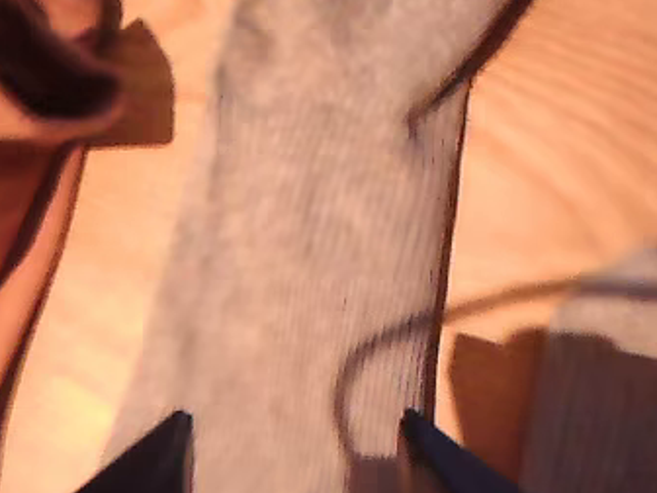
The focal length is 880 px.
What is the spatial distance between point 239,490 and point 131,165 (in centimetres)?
9.7

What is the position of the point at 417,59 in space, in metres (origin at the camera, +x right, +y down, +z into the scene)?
(0.022, -0.047, 0.223)

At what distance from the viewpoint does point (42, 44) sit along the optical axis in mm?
221

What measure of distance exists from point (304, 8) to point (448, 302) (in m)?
0.083

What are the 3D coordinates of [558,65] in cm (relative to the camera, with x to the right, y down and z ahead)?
(5.9, -4.7, 23.4)

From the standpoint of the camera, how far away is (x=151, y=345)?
0.241 meters

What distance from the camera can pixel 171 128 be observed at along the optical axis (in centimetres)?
25.4

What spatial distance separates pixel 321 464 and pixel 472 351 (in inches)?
1.88

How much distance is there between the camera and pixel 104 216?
0.832ft

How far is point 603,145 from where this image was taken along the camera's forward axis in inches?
8.99

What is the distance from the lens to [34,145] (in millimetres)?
240

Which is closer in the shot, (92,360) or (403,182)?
(403,182)

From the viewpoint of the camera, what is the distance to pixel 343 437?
22.1 cm

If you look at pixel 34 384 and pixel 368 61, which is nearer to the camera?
pixel 368 61

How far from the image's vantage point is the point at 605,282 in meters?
0.215

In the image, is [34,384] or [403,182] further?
[34,384]

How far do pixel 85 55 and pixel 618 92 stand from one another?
13.9 centimetres

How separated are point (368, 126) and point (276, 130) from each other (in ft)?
0.082

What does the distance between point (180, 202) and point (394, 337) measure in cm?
7.3

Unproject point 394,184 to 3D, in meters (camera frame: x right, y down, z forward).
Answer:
(0.016, -0.015, 0.223)

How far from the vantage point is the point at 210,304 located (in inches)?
9.33
